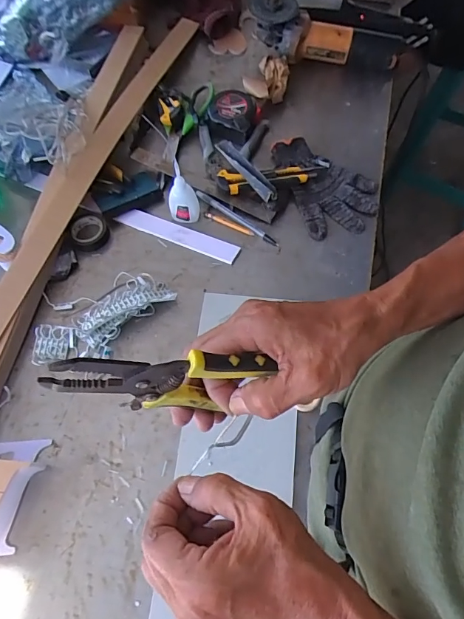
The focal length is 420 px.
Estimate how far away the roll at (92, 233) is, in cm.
63.5
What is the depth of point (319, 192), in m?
0.653
